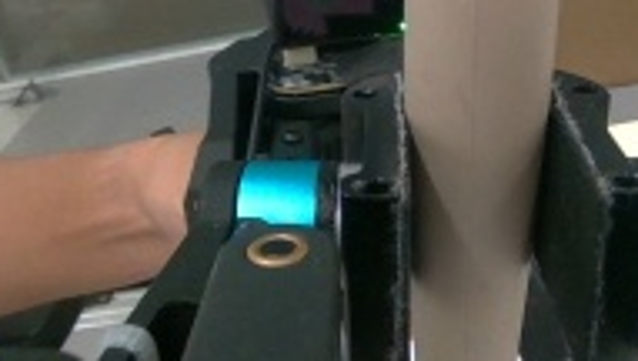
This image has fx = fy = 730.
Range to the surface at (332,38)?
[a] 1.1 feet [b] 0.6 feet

[b] 0.6 feet

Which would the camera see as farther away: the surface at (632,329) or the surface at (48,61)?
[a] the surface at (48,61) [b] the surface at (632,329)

[a] the surface at (48,61)

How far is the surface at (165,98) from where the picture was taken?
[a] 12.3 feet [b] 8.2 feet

[b] 8.2 feet

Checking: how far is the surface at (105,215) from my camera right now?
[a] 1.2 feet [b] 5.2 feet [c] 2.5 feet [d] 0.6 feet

[a] 1.2 feet

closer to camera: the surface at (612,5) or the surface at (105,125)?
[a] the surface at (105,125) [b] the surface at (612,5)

[b] the surface at (612,5)

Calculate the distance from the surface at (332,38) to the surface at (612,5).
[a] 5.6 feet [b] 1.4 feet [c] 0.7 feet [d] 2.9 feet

[a] 5.6 feet

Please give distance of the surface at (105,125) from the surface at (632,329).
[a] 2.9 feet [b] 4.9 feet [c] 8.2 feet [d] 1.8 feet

[c] 8.2 feet

